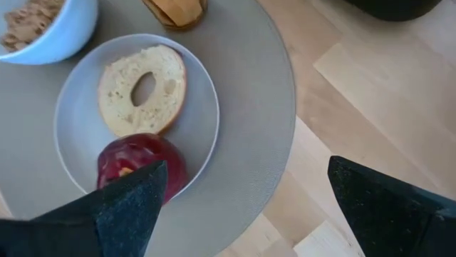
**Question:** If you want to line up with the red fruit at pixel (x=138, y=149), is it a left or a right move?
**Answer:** Left, no doubt.

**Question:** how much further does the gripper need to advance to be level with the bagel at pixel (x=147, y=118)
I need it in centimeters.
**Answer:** 13.7 centimeters ahead.

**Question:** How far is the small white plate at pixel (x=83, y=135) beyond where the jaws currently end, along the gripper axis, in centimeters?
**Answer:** 15.7 centimeters from the fingertips.

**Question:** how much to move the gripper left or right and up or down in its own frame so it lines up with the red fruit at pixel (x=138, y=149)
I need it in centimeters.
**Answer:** The in-plane displacement from the gripper axis to the red fruit at pixel (x=138, y=149) amounts to 8.0 centimeters to the left and 2.3 centimeters down.

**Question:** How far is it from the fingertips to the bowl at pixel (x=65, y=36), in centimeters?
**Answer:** The bowl at pixel (x=65, y=36) is 23.8 centimeters away.

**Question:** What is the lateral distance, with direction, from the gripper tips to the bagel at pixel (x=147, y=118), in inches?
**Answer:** That's 3.7 inches to the left.

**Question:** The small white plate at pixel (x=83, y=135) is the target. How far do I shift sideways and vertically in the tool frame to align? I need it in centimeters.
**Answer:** You'd move 18.2 centimeters to the left and 4.8 centimeters down.

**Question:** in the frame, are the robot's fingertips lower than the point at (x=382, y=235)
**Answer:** No.

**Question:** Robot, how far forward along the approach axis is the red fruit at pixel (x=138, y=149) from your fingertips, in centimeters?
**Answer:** 6.8 centimeters more.

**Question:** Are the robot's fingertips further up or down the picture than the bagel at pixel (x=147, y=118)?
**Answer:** The robot's fingertips are further down in the picture.

